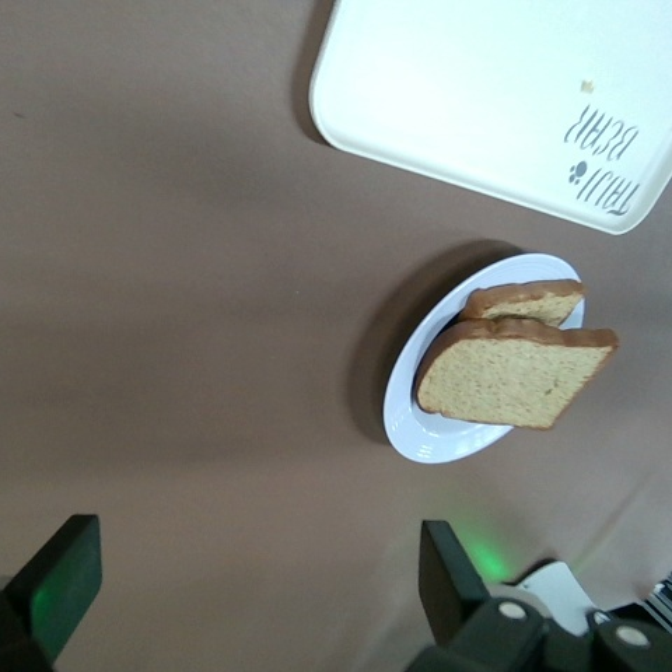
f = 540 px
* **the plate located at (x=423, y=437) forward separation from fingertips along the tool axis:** 333 mm
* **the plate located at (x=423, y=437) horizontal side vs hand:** Right
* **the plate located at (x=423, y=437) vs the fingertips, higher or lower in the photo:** Higher
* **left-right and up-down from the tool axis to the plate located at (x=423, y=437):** 128 mm right and 55 mm down
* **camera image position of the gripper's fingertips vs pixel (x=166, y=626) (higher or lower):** Higher
